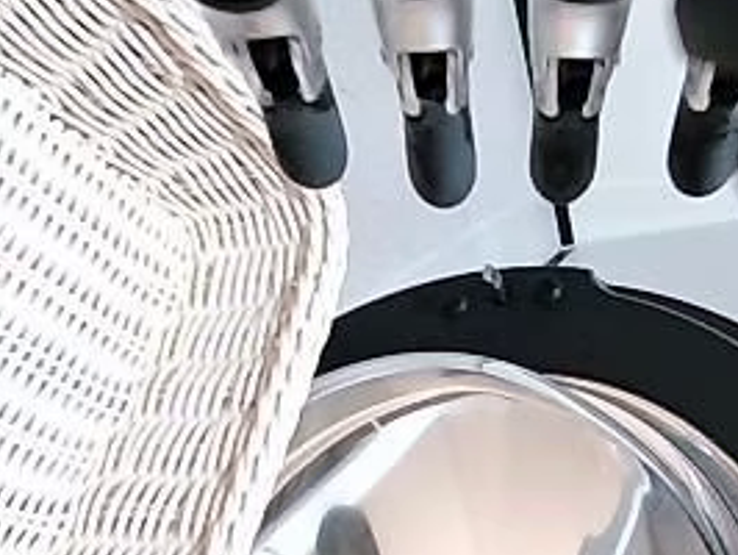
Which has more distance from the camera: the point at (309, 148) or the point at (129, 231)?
the point at (129, 231)
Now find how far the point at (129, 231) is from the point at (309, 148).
0.204 m
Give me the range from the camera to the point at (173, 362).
0.353 m
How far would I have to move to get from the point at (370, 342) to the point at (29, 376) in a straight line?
0.190 m
